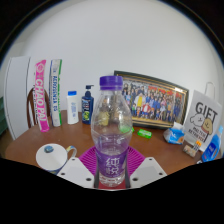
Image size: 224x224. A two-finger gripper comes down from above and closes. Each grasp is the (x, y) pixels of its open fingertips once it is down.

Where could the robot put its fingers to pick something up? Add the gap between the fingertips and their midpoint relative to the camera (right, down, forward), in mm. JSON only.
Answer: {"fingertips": [[137, 132], [151, 137]], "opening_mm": 90, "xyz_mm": [186, 140, 476]}

